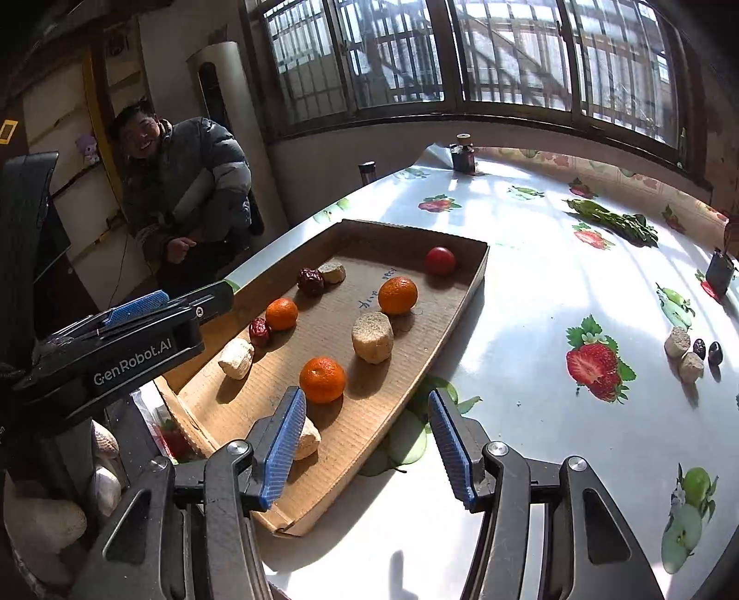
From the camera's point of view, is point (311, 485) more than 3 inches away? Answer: yes
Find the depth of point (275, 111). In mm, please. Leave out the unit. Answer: 1570
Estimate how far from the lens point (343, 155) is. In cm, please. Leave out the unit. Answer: 148.5
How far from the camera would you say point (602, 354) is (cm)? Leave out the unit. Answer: 18.0
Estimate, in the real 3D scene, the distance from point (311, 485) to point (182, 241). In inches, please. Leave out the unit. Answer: 36.1
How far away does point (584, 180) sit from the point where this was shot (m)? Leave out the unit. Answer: 0.454
